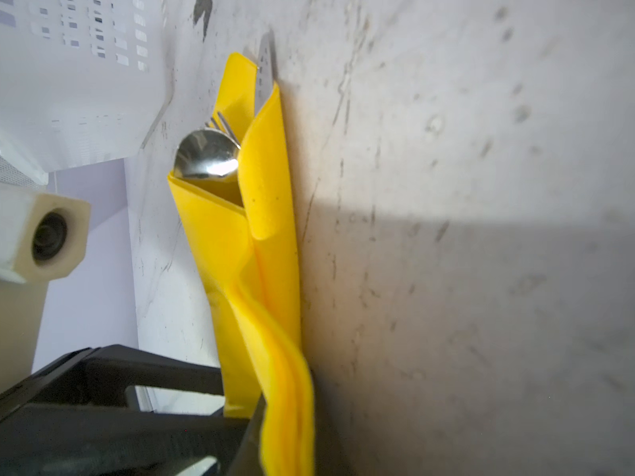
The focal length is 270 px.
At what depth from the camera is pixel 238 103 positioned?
0.341 ft

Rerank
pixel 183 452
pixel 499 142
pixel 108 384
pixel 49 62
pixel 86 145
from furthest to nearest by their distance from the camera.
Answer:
pixel 86 145 → pixel 49 62 → pixel 108 384 → pixel 183 452 → pixel 499 142

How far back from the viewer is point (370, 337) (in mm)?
76

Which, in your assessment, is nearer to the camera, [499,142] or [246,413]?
[499,142]

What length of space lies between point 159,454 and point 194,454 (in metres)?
0.011

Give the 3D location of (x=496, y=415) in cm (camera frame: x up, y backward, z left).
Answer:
(-3.1, -5.6, -3.3)

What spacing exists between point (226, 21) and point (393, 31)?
4.02 inches

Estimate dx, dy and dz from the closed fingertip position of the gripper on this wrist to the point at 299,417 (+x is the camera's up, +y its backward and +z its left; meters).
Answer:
(0.006, 0.028, -0.007)

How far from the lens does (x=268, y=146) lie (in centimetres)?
8.3

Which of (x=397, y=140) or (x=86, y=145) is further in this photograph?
(x=86, y=145)

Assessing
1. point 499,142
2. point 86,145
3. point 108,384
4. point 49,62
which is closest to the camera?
point 499,142

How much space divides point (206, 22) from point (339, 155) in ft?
0.428

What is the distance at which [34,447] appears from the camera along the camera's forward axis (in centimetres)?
6.8

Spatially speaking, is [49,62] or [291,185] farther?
[49,62]

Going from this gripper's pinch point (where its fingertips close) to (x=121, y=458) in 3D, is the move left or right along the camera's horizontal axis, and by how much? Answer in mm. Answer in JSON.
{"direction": "left", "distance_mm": 48}

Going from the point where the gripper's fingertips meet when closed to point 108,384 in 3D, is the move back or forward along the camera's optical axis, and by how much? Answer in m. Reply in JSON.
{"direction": "forward", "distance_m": 0.019}

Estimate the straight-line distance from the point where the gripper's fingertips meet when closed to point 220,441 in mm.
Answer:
27

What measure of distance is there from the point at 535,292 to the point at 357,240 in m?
0.037

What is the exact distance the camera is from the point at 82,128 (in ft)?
0.595

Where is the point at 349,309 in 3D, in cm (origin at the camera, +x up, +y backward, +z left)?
(-2.0, -8.1, -0.9)

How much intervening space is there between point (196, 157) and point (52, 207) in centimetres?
5.7

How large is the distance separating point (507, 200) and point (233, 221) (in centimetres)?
7.2

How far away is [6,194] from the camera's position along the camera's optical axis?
0.075 m

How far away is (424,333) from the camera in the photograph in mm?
64

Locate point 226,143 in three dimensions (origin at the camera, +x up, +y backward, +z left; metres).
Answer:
(0.031, -0.089, 0.032)

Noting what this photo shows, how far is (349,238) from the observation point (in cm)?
7.8

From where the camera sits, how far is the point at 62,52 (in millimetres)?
140
